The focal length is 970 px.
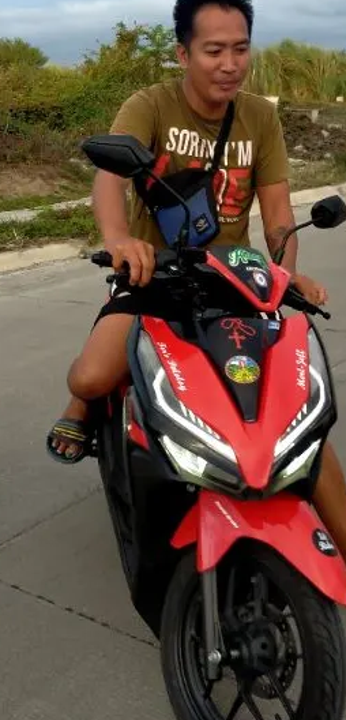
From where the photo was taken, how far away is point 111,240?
2.58 metres

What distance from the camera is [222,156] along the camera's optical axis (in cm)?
282

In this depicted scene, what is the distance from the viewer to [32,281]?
7.46 metres

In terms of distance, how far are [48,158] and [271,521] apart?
1038 cm

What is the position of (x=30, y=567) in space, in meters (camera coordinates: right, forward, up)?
(-0.46, 3.21, -0.67)

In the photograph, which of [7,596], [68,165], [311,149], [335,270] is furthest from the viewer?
[311,149]

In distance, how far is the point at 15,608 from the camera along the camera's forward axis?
2.97 m

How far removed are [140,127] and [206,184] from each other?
27 cm

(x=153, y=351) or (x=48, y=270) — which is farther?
(x=48, y=270)

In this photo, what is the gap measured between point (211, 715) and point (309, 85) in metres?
25.4

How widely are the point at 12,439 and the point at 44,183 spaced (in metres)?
7.61

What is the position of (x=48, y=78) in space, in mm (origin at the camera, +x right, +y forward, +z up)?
(-2039, 15542, 4600)

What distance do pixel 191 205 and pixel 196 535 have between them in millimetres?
956

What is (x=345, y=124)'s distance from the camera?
65.0ft

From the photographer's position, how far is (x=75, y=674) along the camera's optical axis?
8.69 feet

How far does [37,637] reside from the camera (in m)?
2.82

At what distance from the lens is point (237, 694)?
2306 millimetres

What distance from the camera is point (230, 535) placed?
208 centimetres

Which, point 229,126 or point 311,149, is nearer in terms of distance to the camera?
point 229,126

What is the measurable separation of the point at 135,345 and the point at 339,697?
0.89 m

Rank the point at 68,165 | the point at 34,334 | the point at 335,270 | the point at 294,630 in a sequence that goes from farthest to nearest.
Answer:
the point at 68,165 > the point at 335,270 > the point at 34,334 > the point at 294,630

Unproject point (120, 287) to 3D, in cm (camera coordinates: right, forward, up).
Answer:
(-14, 257, 19)
